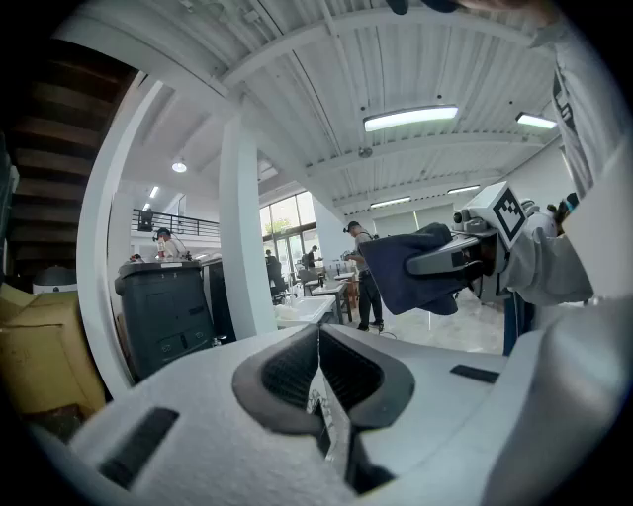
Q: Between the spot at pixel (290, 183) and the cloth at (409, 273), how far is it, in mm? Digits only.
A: 5669
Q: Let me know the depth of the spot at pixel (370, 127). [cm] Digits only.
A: 129.8
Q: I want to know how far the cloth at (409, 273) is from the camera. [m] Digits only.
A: 0.188
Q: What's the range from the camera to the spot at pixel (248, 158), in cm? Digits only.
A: 100.2
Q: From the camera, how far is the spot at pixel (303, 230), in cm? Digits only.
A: 530.1
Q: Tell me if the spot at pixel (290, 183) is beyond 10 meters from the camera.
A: No
